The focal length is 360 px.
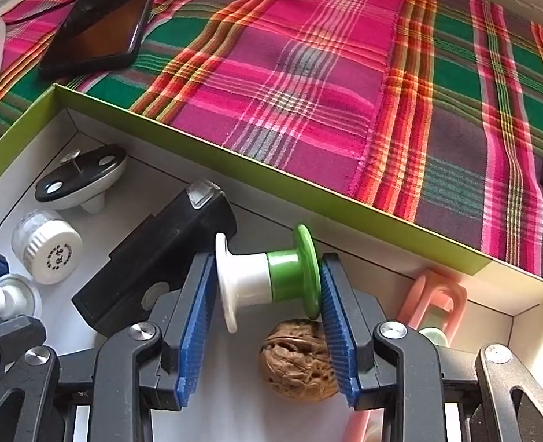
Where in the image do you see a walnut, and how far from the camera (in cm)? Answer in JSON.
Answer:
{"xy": [298, 368], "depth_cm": 10.1}

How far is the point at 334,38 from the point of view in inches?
8.52

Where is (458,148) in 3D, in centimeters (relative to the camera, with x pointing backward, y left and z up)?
(-17.1, -10.2, 3.6)

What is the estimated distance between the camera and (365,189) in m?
0.16

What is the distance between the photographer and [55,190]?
0.13 m

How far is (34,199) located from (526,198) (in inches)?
10.02

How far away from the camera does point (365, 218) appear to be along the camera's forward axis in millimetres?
116

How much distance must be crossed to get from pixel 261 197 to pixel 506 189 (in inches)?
5.16

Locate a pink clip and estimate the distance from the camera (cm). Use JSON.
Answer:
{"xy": [429, 297], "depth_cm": 11.2}

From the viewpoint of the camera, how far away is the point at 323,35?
218 millimetres

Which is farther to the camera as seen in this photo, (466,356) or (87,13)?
(87,13)

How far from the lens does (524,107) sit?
19.4 centimetres

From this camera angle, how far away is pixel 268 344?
0.11 metres

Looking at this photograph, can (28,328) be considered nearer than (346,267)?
Yes

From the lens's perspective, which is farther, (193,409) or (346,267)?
(346,267)

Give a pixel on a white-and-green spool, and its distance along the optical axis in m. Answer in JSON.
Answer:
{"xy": [266, 281], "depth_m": 0.109}

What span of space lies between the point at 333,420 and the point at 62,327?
0.360ft

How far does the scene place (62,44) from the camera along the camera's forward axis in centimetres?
19.8

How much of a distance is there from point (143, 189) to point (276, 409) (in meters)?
0.11

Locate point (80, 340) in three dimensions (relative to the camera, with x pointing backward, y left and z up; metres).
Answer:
(-0.121, 0.074, -0.050)
